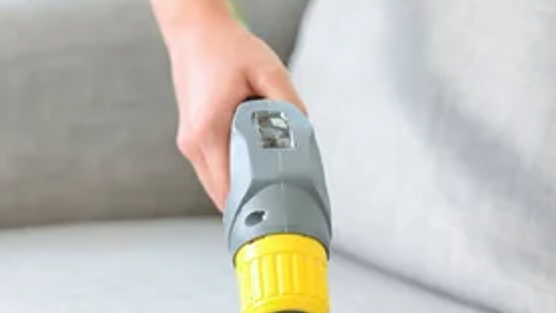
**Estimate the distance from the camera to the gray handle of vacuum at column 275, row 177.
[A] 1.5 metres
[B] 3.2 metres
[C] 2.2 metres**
[C] 2.2 metres

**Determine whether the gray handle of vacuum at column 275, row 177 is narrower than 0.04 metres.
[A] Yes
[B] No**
[B] No

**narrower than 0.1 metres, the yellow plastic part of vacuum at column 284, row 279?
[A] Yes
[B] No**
[A] Yes

